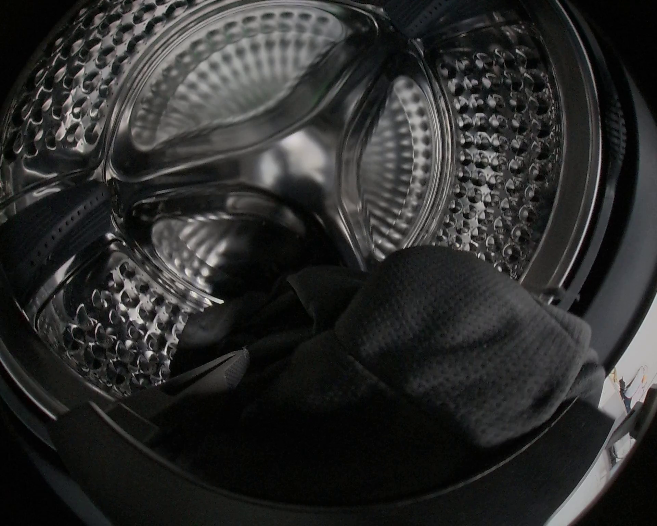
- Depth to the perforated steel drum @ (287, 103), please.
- roughly 5.4 in
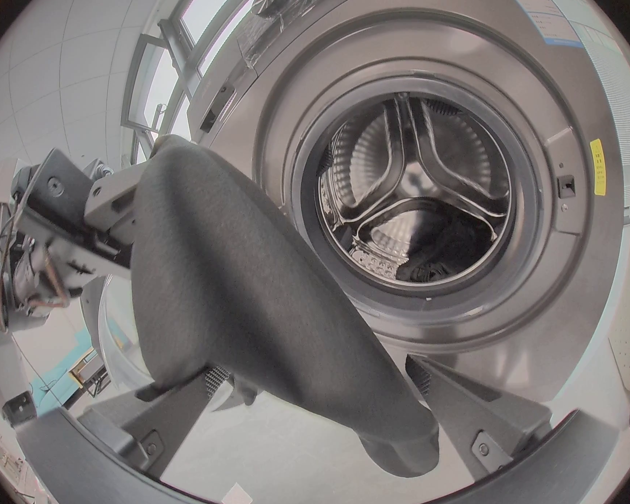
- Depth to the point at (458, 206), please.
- roughly 15.2 in
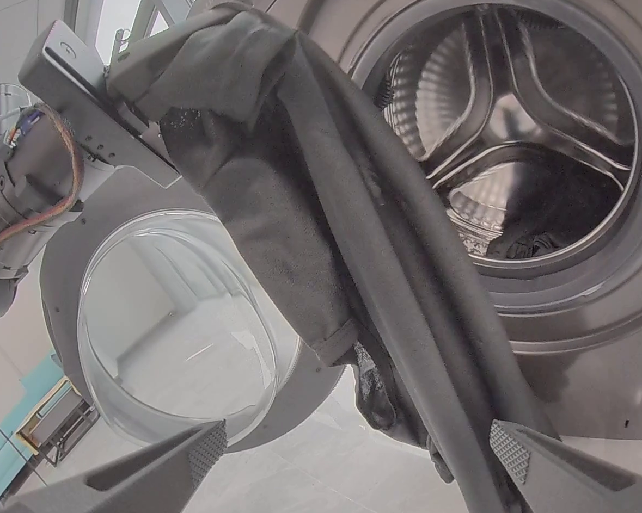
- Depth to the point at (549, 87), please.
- roughly 12.8 in
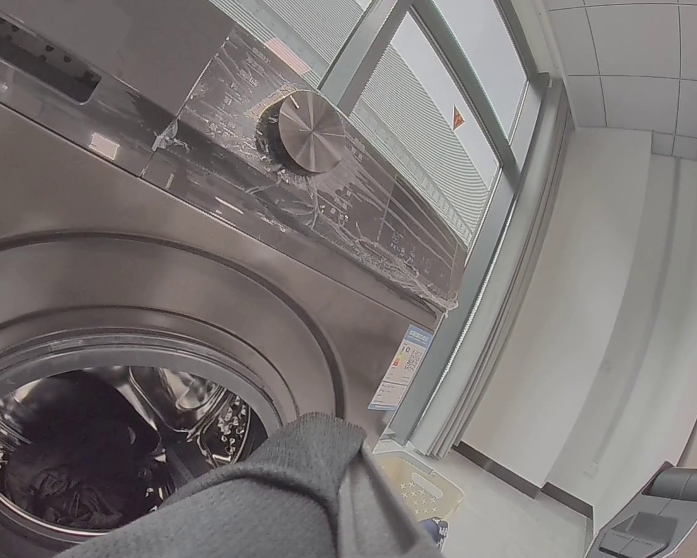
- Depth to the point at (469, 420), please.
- roughly 87.6 in
